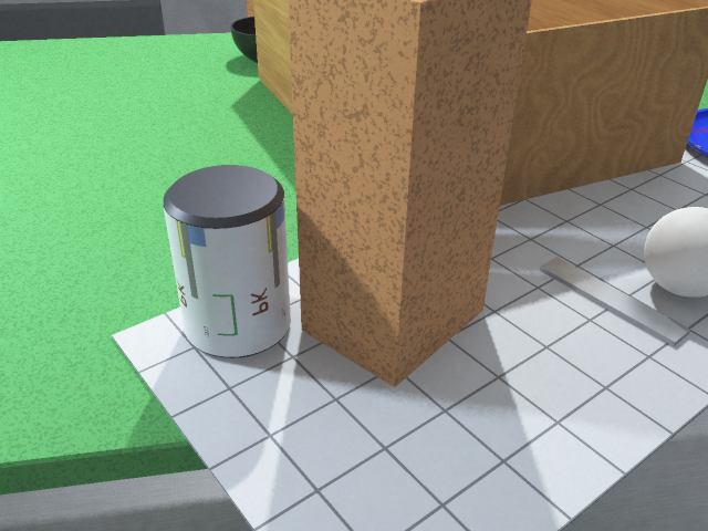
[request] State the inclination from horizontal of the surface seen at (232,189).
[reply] around 0°
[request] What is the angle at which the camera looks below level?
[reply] around 36°
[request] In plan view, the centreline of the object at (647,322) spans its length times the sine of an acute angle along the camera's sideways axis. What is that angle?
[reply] around 40°
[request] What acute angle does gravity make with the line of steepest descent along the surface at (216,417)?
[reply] around 90°
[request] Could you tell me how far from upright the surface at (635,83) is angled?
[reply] around 0°
